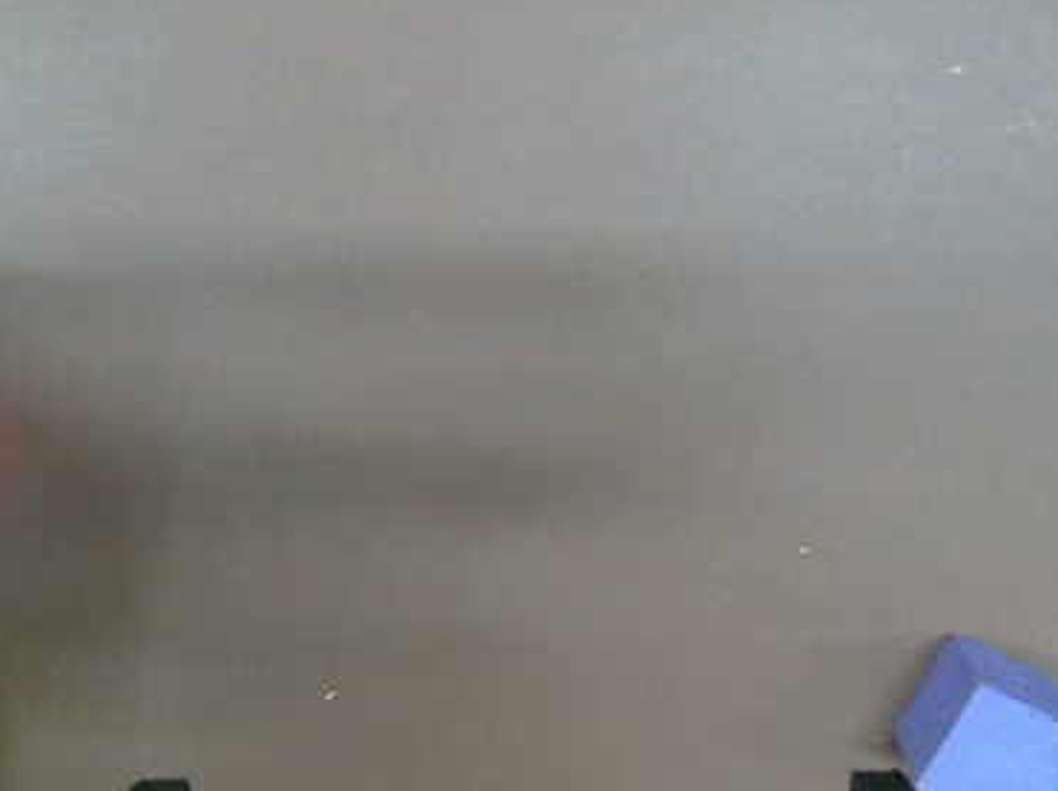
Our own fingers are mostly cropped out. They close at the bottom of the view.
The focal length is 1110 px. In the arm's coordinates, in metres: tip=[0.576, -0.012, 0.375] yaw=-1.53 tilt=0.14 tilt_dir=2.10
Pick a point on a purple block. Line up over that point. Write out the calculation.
Purple block: at (990, 735)
Spot straight below the gripper: (666, 366)
Offset right in the image: about 0.148 m
Offset up in the image: about -0.157 m
Image right, in the arm's axes = (cos(yaw), sin(yaw)) = (cos(-1.53), sin(-1.53)) = (0.041, -0.999)
Image up, in the arm's axes = (-sin(yaw), cos(yaw)) = (0.999, 0.041)
Move = offset right * image right + offset up * image up = 0.148 * (0.041, -0.999) + (-0.157) * (0.999, 0.041) = (-0.151, -0.154) m
New position = tip + move = (0.576, -0.012) + (-0.151, -0.154) = (0.425, -0.166) m
Distance to move = sqrt((-0.151)^2 + (-0.154)^2) = 0.216 m
Lined up before the move (within 0.02 m)? 0.216 >= 0.02, so no
